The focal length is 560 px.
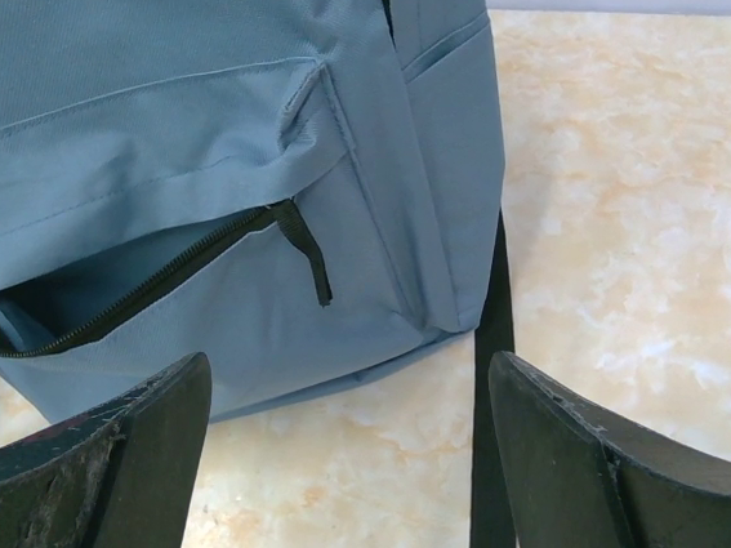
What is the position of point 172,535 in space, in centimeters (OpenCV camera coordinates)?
(-4.1, 5.5, 11.5)

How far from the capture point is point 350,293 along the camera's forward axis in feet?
0.909

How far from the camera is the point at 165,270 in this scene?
0.215 m

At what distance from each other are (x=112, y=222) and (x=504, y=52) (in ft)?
1.370

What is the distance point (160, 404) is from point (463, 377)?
28.4cm

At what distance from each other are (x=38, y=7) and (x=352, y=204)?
0.478ft

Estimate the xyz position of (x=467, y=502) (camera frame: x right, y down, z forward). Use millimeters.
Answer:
(60, 135, 327)

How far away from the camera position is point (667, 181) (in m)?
0.415

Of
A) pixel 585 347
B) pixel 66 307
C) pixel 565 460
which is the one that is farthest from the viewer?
pixel 585 347

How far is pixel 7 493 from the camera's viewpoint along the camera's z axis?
6.2 cm

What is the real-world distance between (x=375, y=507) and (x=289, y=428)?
0.260 feet

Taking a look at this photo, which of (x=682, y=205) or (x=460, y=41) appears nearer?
(x=460, y=41)

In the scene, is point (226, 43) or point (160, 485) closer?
point (160, 485)

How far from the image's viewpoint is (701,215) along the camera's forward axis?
1.290ft

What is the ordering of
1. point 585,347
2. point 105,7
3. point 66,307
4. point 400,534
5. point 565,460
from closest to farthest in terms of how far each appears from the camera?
point 565,460
point 105,7
point 66,307
point 400,534
point 585,347

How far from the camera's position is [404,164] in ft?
0.822

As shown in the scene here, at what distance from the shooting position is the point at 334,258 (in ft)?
0.851

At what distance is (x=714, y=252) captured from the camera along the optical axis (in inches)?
14.84

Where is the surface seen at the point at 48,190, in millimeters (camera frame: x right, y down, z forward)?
(-131, -35, 229)

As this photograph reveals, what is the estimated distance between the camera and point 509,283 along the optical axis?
0.393 meters

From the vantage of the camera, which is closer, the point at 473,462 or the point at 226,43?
the point at 226,43

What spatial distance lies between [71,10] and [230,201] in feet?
0.311

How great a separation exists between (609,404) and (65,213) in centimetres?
31.3
